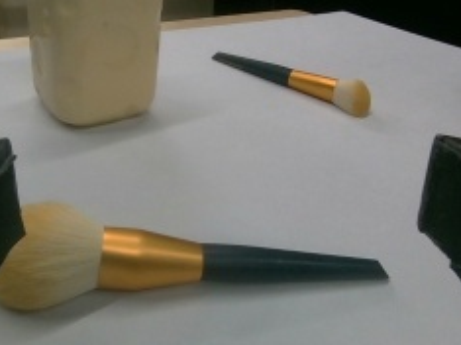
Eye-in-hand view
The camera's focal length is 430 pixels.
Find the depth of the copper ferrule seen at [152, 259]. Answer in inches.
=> 7.3 inches
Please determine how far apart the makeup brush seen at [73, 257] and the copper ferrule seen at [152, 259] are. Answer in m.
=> 0.034 metres
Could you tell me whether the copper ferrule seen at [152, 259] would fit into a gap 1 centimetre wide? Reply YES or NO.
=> NO
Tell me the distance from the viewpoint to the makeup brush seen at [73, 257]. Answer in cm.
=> 17.4 centimetres
